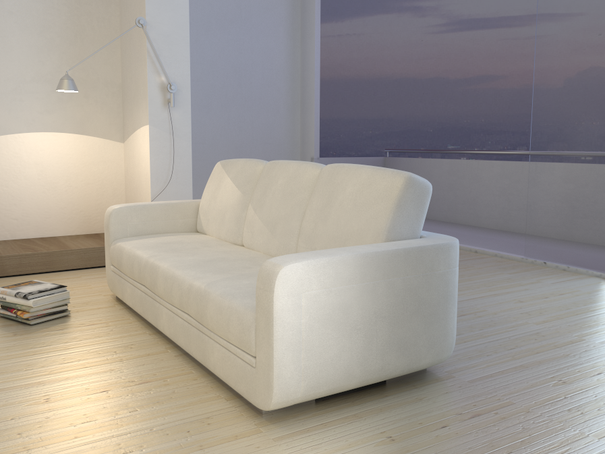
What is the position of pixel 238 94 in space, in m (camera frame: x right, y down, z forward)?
(-0.76, -1.57, 7.06)

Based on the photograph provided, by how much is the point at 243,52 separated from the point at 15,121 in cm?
302

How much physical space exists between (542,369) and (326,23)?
899 cm

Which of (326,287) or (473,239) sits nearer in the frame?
(326,287)

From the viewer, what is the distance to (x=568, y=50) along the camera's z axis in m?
4.42

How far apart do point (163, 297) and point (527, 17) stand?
8706 millimetres

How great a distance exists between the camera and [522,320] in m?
3.25

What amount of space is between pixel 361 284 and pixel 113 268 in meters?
2.01

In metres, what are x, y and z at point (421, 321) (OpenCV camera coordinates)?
(0.46, 0.36, 2.30)

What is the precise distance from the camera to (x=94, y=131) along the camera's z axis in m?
5.11

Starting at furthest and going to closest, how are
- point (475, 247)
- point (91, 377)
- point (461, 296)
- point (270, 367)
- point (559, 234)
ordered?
point (475, 247) → point (559, 234) → point (461, 296) → point (91, 377) → point (270, 367)

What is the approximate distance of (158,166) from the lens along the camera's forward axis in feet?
15.5

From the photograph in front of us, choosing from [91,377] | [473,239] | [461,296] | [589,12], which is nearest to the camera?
[91,377]

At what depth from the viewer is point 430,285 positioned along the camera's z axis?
2310mm

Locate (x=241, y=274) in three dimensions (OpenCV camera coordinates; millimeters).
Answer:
(-264, 206, 2610)

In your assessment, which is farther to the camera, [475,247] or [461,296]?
[475,247]

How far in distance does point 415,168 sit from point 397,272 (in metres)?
5.46

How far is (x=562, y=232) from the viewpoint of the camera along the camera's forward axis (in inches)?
180

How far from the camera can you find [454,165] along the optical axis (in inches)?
273

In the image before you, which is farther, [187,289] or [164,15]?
[164,15]

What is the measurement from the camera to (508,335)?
300 centimetres

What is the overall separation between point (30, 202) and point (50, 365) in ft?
8.95

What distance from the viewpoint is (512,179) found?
20.5 feet
